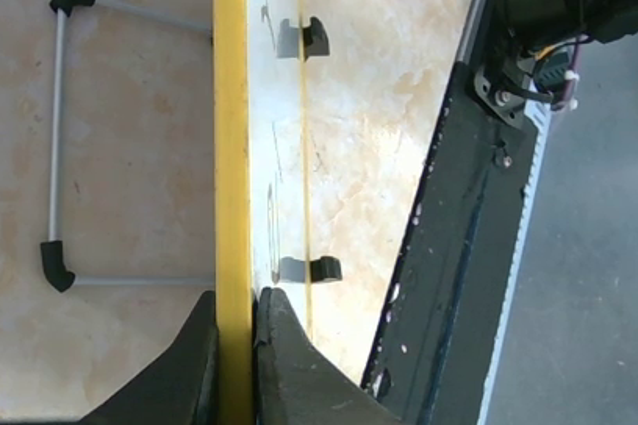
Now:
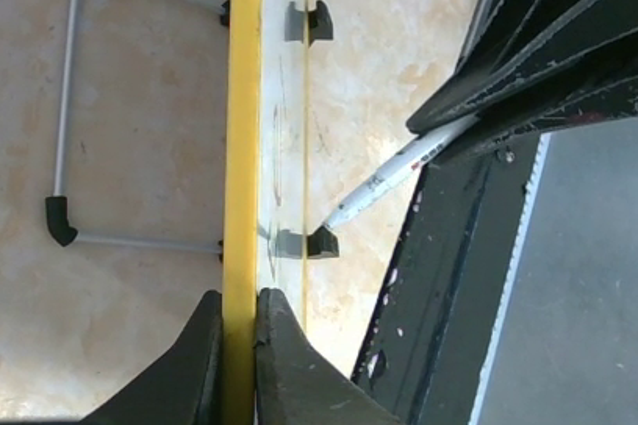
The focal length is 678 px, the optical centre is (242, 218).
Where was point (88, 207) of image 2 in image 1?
[84, 248]
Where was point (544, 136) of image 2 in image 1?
[541, 137]
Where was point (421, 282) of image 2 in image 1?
[423, 296]
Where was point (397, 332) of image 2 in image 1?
[401, 348]
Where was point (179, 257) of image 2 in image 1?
[179, 292]
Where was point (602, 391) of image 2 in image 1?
[604, 389]
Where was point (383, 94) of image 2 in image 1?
[379, 106]
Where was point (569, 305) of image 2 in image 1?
[570, 306]
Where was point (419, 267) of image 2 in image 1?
[421, 281]
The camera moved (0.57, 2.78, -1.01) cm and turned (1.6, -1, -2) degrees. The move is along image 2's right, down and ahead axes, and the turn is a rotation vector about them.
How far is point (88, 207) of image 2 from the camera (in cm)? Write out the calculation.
Match in image 1: (84, 248)
Lens distortion: small
Corrected for the turn = (84, 248) rotated by (-1.6, 1, 2) degrees = (95, 262)
Disparity in y = 262 − 207 = 55 px
Pixels from centre = 262 − 218 = 44 px
Depth = (focal length × move down − pixels from centre × move ahead) ÷ disparity = (678 × 2.78 − 44 × (-1.01)) ÷ 55 = (1884.84 − (-44.44)) ÷ 55 = 1929.28 ÷ 55 = 35.1 cm
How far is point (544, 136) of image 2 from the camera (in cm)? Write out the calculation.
Match in image 1: (541, 137)
Lens distortion: small
Corrected for the turn = (541, 137) rotated by (-1.6, 1, 2) degrees = (557, 166)
Disparity in y = 166 − 136 = 30 px
Pixels from centre = 166 − 218 = -52 px
Depth = (focal length × move down − pixels from centre × move ahead) ÷ disparity = (678 × 2.78 − (-52) × (-1.01)) ÷ 30 = (1884.84 − 52.52) ÷ 30 = 1832.32 ÷ 30 = 61.1 cm
